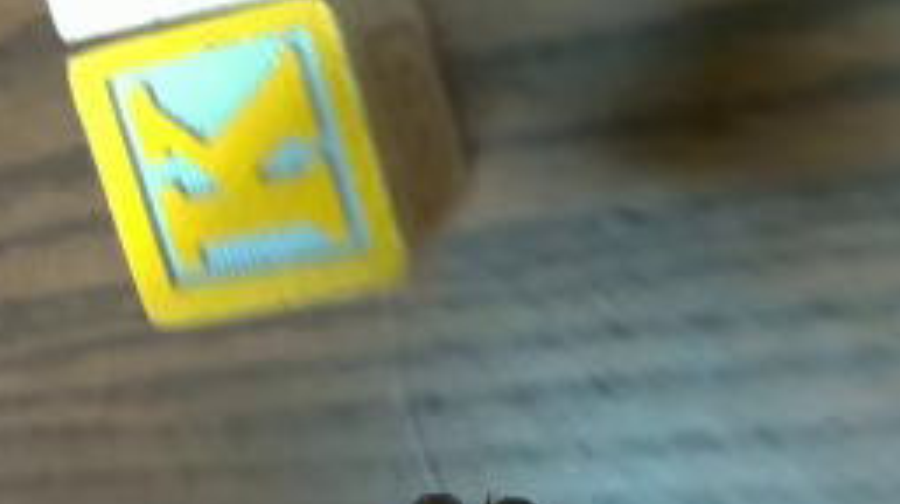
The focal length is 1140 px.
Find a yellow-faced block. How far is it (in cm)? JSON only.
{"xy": [264, 113], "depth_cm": 11.5}
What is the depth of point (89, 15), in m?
0.12
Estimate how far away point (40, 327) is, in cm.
16.0
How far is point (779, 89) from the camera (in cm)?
13.2
